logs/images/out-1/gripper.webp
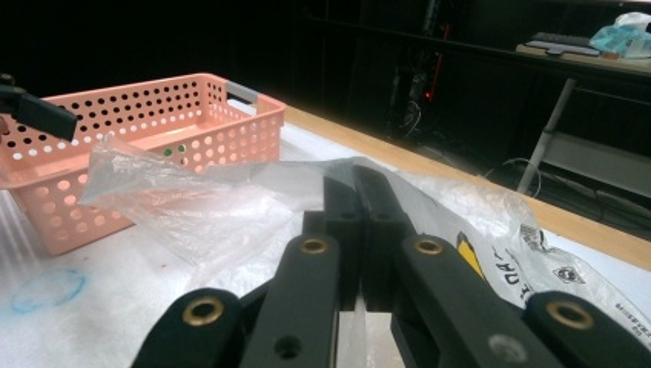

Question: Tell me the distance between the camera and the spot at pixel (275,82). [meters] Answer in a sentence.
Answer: The spot at pixel (275,82) sits 1.43 m from the camera.

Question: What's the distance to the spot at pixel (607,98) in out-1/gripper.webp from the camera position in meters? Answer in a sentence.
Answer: Relative to the camera, the spot at pixel (607,98) in out-1/gripper.webp sits at a depth of 1.29 m.

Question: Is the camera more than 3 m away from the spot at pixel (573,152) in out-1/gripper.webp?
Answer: no

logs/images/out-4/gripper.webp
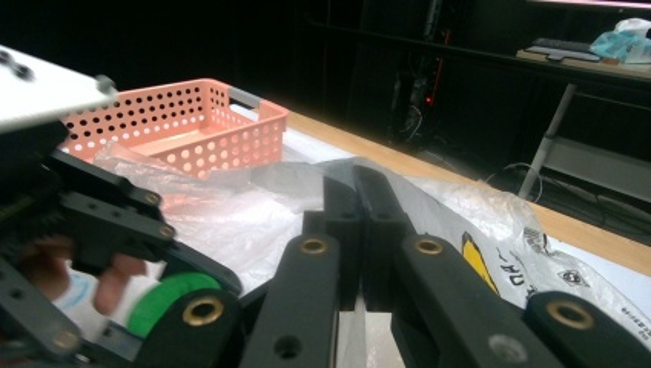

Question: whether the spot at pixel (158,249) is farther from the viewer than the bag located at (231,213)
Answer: no

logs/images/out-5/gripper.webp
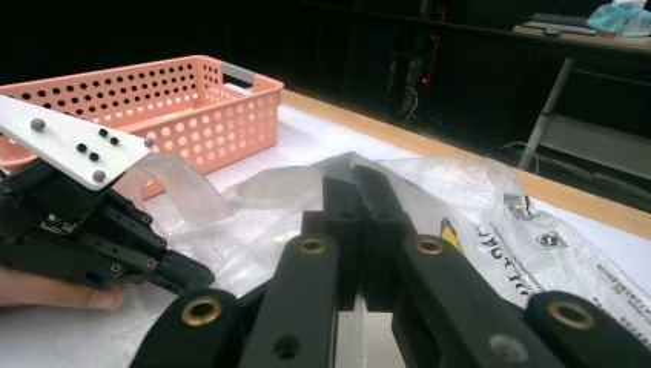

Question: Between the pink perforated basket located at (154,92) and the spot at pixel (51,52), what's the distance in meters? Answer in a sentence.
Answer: The spot at pixel (51,52) lies at a distance from the pink perforated basket located at (154,92) of about 0.53 m.

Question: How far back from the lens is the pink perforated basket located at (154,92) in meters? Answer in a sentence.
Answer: The pink perforated basket located at (154,92) is at a depth of 0.50 m.

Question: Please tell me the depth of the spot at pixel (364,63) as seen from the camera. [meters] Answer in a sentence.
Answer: The estimated depth of the spot at pixel (364,63) from the camera is 1.59 m.

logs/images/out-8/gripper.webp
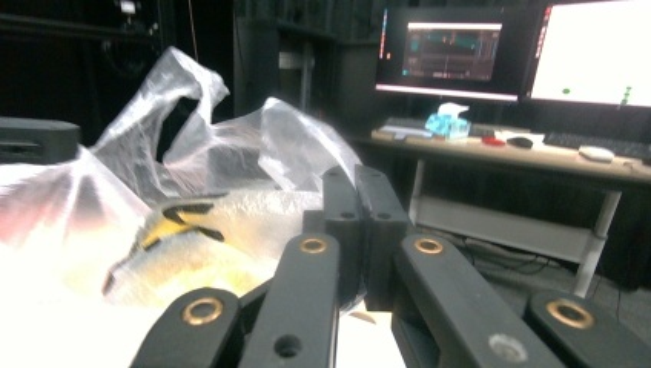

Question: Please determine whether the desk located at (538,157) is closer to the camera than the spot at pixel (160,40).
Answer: yes

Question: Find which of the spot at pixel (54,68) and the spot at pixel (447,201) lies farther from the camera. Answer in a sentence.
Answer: Between the spot at pixel (54,68) and the spot at pixel (447,201), the object deeper in the scene is the spot at pixel (447,201).

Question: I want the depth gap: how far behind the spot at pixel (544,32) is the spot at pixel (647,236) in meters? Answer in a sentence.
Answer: The depth of the spot at pixel (647,236) minus the depth of the spot at pixel (544,32) comes out to 0.31 m.

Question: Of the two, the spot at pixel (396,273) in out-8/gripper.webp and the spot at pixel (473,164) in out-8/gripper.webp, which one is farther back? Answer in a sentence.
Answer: As for the spot at pixel (396,273) in out-8/gripper.webp and the spot at pixel (473,164) in out-8/gripper.webp, the farther away is the spot at pixel (473,164) in out-8/gripper.webp.

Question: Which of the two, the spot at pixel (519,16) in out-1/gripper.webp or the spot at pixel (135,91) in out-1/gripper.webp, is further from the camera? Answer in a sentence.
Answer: In terms of distance to the camera, between the spot at pixel (519,16) in out-1/gripper.webp and the spot at pixel (135,91) in out-1/gripper.webp the larger belongs to the spot at pixel (519,16) in out-1/gripper.webp.

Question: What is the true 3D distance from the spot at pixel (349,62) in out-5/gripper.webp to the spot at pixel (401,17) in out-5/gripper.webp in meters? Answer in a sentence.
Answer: The direct distance between the spot at pixel (349,62) in out-5/gripper.webp and the spot at pixel (401,17) in out-5/gripper.webp works out to 0.47 m.

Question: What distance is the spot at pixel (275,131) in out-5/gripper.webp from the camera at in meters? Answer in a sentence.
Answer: The depth at the spot at pixel (275,131) in out-5/gripper.webp is 0.45 m.

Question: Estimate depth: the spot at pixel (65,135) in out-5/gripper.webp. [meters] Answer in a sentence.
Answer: The depth of the spot at pixel (65,135) in out-5/gripper.webp is 0.18 m.

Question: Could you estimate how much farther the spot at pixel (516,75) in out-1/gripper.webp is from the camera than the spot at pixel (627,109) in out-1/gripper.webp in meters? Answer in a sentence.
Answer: The spot at pixel (516,75) in out-1/gripper.webp is more remote from the camera than the spot at pixel (627,109) in out-1/gripper.webp by 0.26 m.

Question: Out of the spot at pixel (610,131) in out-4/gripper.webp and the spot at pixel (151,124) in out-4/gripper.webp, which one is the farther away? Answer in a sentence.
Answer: Between the spot at pixel (610,131) in out-4/gripper.webp and the spot at pixel (151,124) in out-4/gripper.webp, the greater distance from the camera belongs to the spot at pixel (610,131) in out-4/gripper.webp.

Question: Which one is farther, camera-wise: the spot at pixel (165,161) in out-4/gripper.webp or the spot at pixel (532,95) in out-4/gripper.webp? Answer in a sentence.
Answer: Between the spot at pixel (165,161) in out-4/gripper.webp and the spot at pixel (532,95) in out-4/gripper.webp, the greater distance from the camera belongs to the spot at pixel (532,95) in out-4/gripper.webp.

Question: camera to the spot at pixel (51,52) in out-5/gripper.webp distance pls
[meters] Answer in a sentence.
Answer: The camera sees the spot at pixel (51,52) in out-5/gripper.webp at a depth of 0.80 m.

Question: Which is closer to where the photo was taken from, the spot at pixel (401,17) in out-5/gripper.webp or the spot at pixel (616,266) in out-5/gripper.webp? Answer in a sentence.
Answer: In the depth comparison of the spot at pixel (401,17) in out-5/gripper.webp and the spot at pixel (616,266) in out-5/gripper.webp, the closer one is the spot at pixel (616,266) in out-5/gripper.webp.

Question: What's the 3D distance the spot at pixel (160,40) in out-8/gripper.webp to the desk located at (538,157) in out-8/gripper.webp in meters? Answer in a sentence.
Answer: The actual distance between the spot at pixel (160,40) in out-8/gripper.webp and the desk located at (538,157) in out-8/gripper.webp is close to 1.43 m.

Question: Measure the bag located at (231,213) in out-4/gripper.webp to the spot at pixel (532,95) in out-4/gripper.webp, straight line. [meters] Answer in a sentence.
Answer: The straight-line distance between the bag located at (231,213) in out-4/gripper.webp and the spot at pixel (532,95) in out-4/gripper.webp is 1.59 m.

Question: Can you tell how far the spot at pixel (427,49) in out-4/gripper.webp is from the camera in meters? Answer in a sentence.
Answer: The range from the camera to the spot at pixel (427,49) in out-4/gripper.webp is 1.08 m.

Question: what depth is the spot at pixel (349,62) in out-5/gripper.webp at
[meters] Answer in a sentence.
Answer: The camera is separated from the spot at pixel (349,62) in out-5/gripper.webp by 1.55 m.

